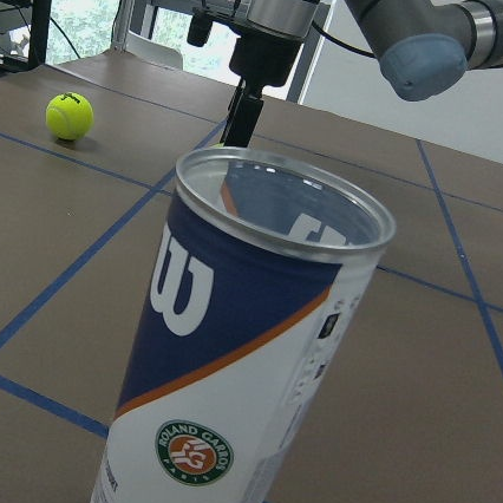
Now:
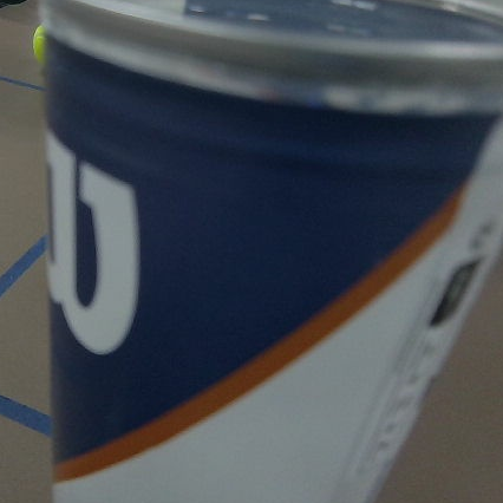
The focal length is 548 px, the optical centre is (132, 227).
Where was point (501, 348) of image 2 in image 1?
[406, 386]
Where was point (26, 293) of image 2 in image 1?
[48, 319]
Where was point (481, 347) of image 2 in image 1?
[390, 384]
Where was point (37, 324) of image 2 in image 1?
[57, 343]
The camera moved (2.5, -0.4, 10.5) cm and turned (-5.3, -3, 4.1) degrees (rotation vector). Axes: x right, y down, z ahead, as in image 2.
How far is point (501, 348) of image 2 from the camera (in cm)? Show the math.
Same point in image 1: (406, 386)
Lens distortion: small
Corrected for the turn = (406, 386) rotated by (5.3, 3, -4.1) degrees = (446, 315)
Disparity in x = 446 - 501 = -55 px
Pixels from centre = 446 - 132 = 314 px
Depth = (focal length * move right - pixels from centre * move ahead) / disparity = (548 * 2.5 - 314 * 10.5) / (-55) = (1370 - 3297) / (-55) = -1927 / (-55) = 35.0 cm
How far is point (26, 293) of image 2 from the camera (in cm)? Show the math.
Same point in image 1: (48, 319)
Lens distortion: small
Corrected for the turn = (48, 319) rotated by (5.3, 3, -4.1) degrees = (83, 272)
Disparity in x = 83 - 26 = 57 px
Pixels from centre = 83 - 132 = -49 px
Depth = (focal length * move right - pixels from centre * move ahead) / disparity = (548 * 2.5 - (-49) * 10.5) / 57 = (1370 - (-514.5)) / 57 = 1884.5 / 57 = 33.1 cm
